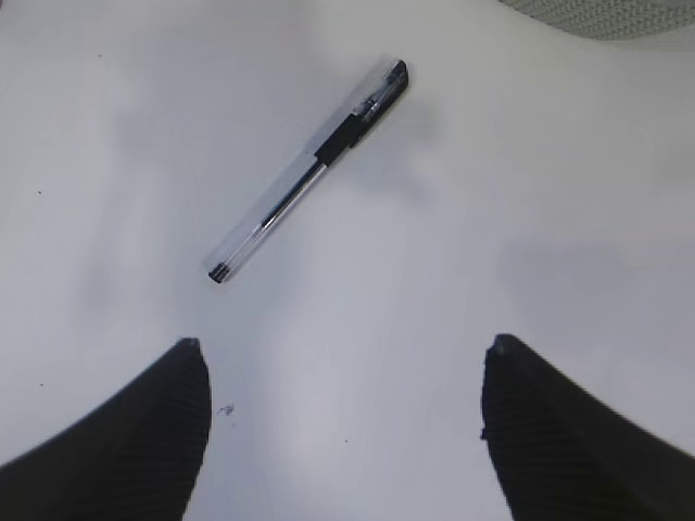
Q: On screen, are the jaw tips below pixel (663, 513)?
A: No
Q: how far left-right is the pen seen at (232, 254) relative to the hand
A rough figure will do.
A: Left: 6 centimetres
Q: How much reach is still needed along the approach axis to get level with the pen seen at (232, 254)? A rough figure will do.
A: 15 centimetres
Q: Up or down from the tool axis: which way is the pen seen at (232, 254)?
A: Down
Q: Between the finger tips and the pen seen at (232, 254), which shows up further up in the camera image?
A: The pen seen at (232, 254)
